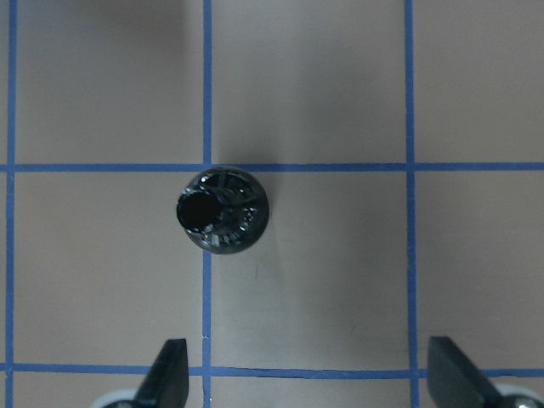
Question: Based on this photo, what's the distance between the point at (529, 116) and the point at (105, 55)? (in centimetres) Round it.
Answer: Approximately 51 centimetres.

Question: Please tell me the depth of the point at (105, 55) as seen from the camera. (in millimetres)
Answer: Its depth is about 472 millimetres.

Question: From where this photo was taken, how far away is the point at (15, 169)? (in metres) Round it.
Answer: 0.47 metres.

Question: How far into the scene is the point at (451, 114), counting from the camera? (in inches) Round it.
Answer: Roughly 18 inches.

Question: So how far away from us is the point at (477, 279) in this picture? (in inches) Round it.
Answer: 18 inches, roughly.

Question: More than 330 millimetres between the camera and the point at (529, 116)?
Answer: yes

